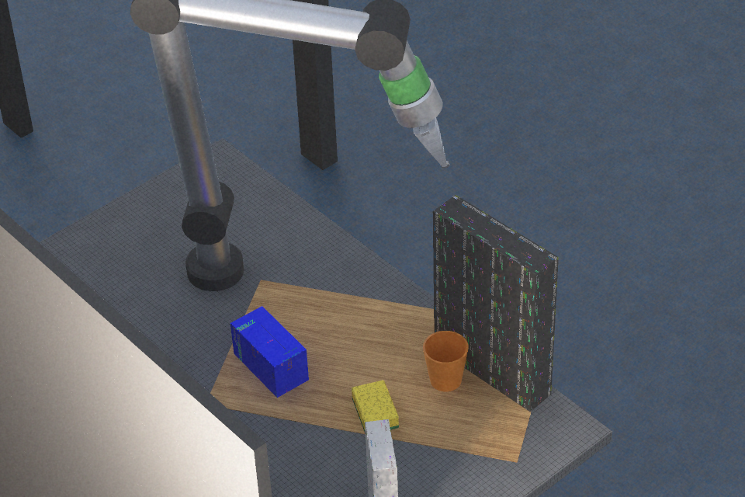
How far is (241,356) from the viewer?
10.265ft

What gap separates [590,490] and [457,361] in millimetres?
1081

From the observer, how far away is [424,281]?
447.3 cm

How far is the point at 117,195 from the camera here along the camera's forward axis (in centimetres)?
473.7

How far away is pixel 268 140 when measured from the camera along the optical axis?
4877mm

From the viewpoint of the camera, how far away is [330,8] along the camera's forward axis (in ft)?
9.435

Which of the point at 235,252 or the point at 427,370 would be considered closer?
the point at 427,370

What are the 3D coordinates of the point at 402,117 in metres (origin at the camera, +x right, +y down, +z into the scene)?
(0.048, -0.209, 2.955)

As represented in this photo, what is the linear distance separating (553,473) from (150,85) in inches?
96.07

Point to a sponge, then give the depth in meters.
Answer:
(375, 404), 3.023 meters

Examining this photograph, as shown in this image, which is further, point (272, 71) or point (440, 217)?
point (272, 71)

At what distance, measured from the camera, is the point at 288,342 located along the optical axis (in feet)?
10.057

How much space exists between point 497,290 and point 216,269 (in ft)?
1.908

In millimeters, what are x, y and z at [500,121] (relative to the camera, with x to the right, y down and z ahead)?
(341, -337, 4905)

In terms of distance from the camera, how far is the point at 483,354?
304.7 cm

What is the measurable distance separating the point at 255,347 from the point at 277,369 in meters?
0.056

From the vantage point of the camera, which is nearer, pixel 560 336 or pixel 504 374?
pixel 504 374

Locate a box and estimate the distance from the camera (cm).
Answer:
[269, 351], 305.1 cm

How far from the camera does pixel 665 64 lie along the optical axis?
506.3cm
